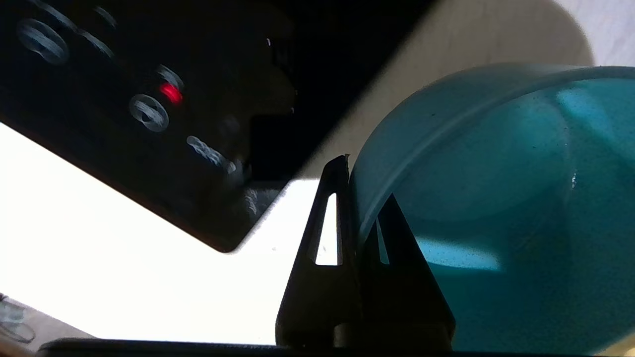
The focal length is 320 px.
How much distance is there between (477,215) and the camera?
16.6cm

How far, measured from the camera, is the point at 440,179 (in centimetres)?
15.5

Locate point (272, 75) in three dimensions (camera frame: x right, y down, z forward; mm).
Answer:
(-21, -50, 147)

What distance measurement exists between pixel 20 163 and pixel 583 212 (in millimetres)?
269

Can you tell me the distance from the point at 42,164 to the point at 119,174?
3.7cm

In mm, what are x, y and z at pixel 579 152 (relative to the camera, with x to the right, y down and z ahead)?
(115, -14, 141)

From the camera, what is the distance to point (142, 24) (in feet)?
0.44

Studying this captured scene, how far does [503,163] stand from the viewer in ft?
0.50

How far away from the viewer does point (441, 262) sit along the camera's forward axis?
0.17m

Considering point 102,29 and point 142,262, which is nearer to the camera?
point 102,29

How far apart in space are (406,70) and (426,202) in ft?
0.21

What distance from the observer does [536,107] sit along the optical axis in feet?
0.44

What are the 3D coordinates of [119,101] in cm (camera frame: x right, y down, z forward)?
(-9.0, -3.8, 14.5)

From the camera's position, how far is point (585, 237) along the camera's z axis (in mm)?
147

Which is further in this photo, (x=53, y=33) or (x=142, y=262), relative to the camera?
(x=142, y=262)

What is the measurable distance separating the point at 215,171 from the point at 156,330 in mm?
120

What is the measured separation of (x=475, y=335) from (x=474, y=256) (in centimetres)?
3.9

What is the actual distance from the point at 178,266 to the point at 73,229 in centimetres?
5.7

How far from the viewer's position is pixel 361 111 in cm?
15.7

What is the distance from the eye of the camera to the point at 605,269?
13.9 cm
